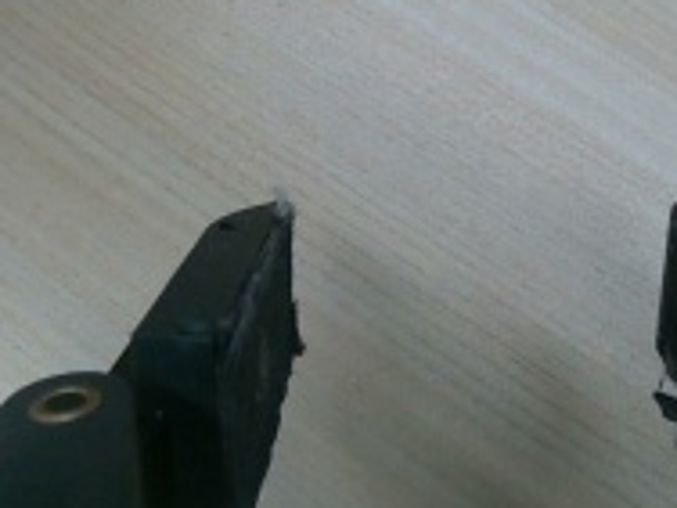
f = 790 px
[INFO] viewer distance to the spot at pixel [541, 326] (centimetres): 12.5
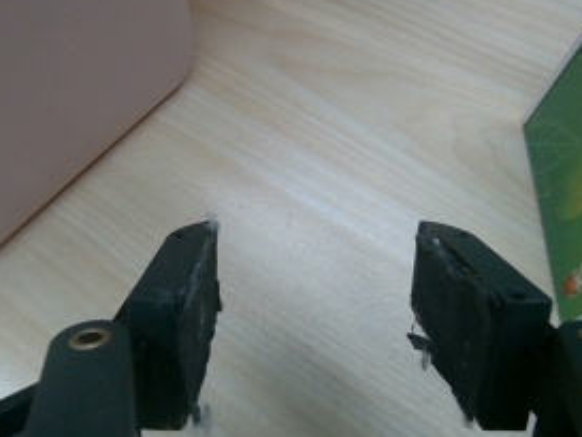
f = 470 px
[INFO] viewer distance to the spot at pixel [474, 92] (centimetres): 19.2
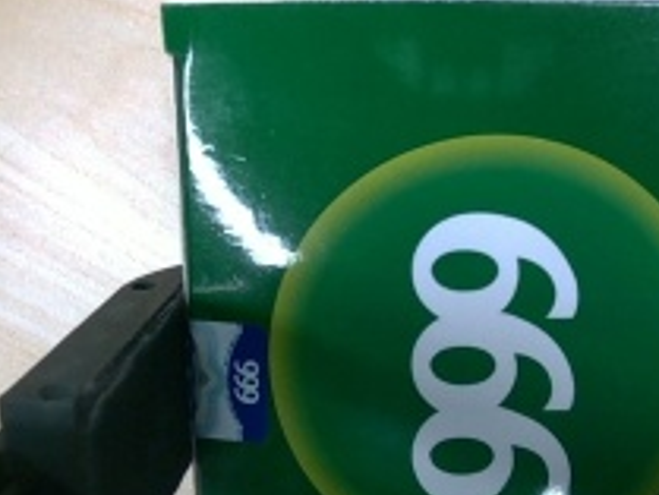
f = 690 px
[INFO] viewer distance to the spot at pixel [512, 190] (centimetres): 7.2
